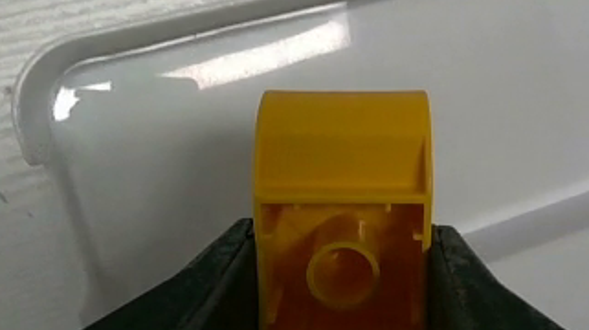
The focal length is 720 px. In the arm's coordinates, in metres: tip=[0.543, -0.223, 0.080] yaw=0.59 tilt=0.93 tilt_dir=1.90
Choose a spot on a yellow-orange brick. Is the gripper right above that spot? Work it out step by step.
Yellow-orange brick: at (345, 143)
Spot straight below the gripper: (347, 239)
Gap right in the picture: about -0.005 m
Gap up in the picture: about 0.019 m
Picture right, in the arm's axes = (cos(yaw), sin(yaw)) = (cos(0.59), sin(0.59)) = (0.831, 0.556)
Picture up, in the arm's axes = (-sin(yaw), cos(yaw)) = (-0.556, 0.831)
Move = gap right * picture right + gap up * picture up = -0.005 * (0.831, 0.556) + 0.019 * (-0.556, 0.831) = (-0.015, 0.013) m
Target = tip + move = (0.543, -0.223) + (-0.015, 0.013) = (0.528, -0.210) m
Distance to move = sqrt((-0.015)^2 + 0.013^2) = 0.01985 m
Lined up (within 0.02 m)? 0.01985 < 0.02, so yes
